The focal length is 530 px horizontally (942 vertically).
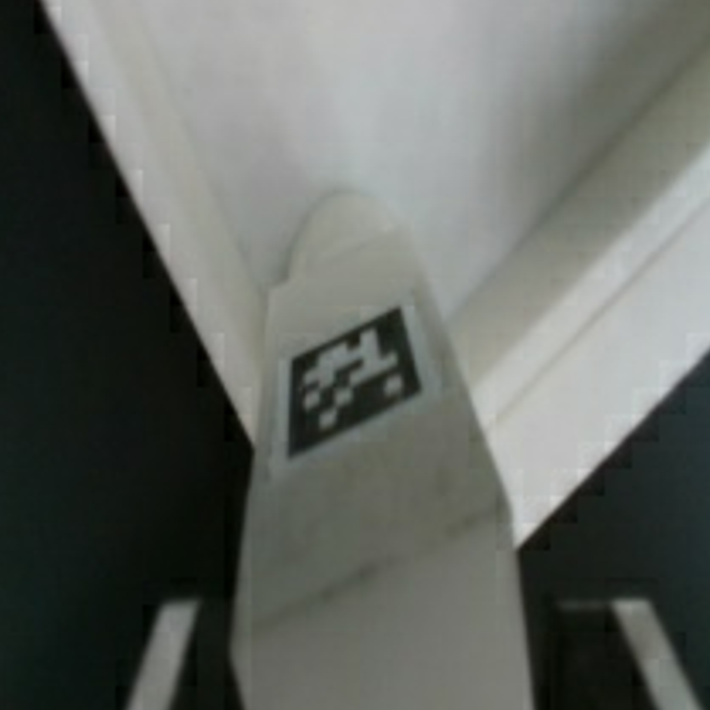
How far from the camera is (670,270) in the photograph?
121 millimetres

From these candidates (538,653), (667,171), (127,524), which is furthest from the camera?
(538,653)

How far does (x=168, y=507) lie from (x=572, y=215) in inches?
4.71

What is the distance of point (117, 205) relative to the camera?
0.445 ft

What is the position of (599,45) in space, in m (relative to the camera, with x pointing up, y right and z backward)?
(0.044, 0.062, -0.136)

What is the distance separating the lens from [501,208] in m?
0.143

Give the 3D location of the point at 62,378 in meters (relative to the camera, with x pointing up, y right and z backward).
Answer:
(-0.004, -0.078, -0.145)

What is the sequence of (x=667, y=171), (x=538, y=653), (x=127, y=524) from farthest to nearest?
(x=538, y=653) > (x=127, y=524) > (x=667, y=171)

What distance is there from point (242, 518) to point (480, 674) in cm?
10.8

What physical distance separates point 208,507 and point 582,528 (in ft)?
0.379

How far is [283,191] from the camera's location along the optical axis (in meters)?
0.138

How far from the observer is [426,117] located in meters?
0.137

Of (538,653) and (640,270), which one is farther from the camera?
(538,653)

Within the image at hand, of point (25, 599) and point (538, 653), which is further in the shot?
point (538, 653)

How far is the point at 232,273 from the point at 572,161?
9.0cm

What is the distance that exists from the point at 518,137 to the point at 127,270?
0.103m

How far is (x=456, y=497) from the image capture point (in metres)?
0.061

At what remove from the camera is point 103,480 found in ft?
0.499

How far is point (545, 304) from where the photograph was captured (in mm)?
125

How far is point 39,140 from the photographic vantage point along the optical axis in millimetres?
131

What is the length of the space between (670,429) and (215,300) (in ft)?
0.450

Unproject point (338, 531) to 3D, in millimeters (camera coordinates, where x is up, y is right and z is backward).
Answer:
(-12, -2, -64)

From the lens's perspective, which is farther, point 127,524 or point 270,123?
point 127,524
